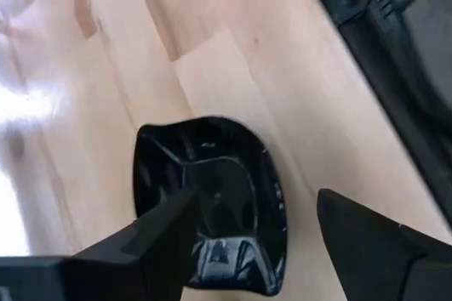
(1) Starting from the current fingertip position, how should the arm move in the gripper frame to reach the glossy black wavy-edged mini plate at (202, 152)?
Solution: left by 30 millimeters, then up by 3 millimeters, then forward by 52 millimeters
